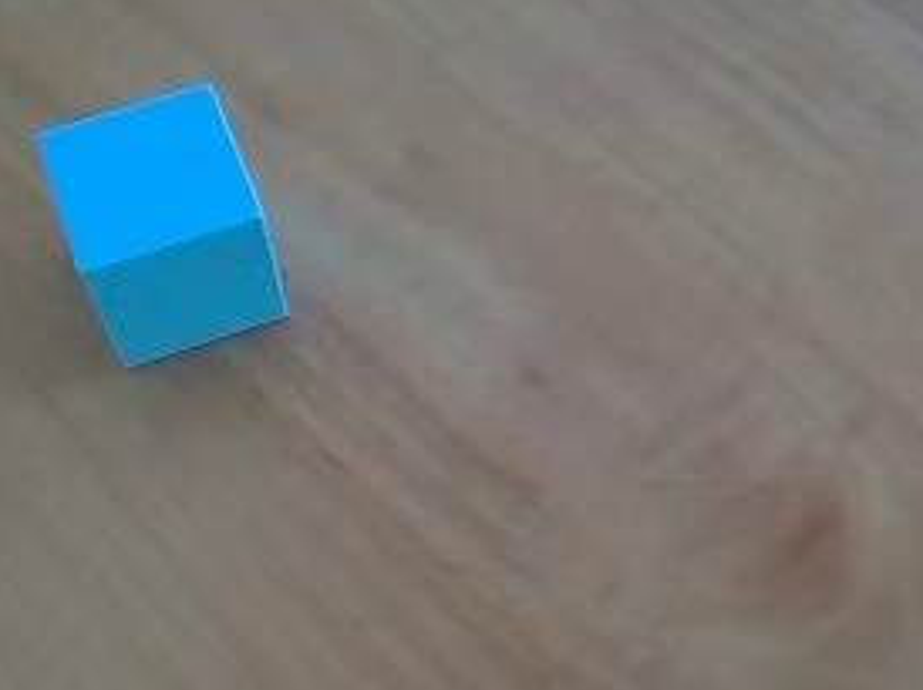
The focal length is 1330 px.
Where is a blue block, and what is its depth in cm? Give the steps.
Pixel: (149, 186)
Edges: (124, 104), (203, 340)
Size in pixels = sqrt((203 - 124)^2 + (340 - 104)^2) = 249 px
Actual size: about 4.1 cm
Distance from the camera = focal length * actual size / size in pixels = 1330 * 4.1 / 249 = 21.9 cm
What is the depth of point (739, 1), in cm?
27.8
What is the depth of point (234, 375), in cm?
23.1
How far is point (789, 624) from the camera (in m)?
0.21
